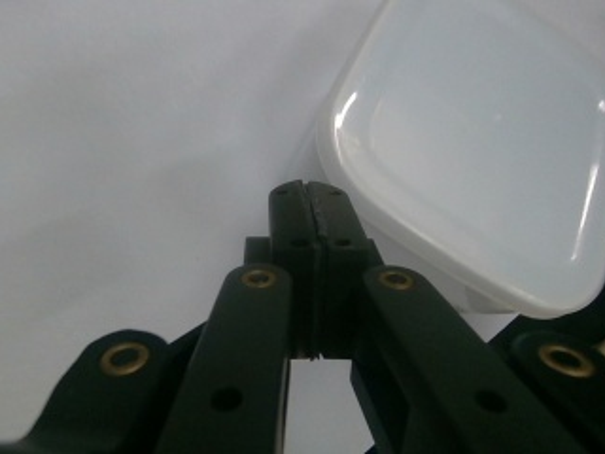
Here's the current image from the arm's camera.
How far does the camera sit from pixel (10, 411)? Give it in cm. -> From the lens, pixel (10, 411) is about 12.5cm away.
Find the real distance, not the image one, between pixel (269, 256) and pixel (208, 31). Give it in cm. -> A straight line from pixel (269, 256) to pixel (208, 31) would be 15.2cm long.
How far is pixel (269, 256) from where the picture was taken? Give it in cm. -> The distance from the camera to pixel (269, 256) is 9.0cm.
